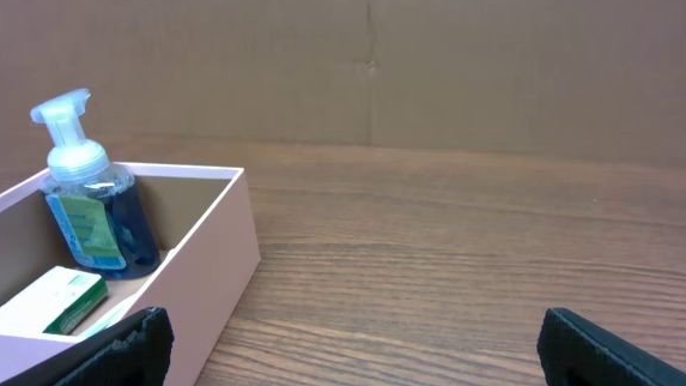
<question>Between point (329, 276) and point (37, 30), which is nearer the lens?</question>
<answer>point (329, 276)</answer>
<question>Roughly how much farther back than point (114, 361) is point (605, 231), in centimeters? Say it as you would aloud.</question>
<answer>thirty-four centimetres</answer>
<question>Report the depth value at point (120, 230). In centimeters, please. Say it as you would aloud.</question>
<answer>thirty-five centimetres</answer>
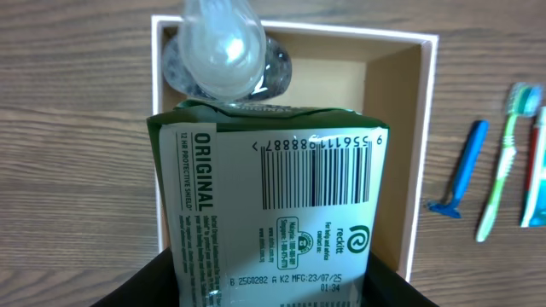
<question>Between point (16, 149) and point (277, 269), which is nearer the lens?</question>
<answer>point (277, 269)</answer>
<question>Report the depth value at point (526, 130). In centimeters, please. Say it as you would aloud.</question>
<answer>thirty-two centimetres</answer>
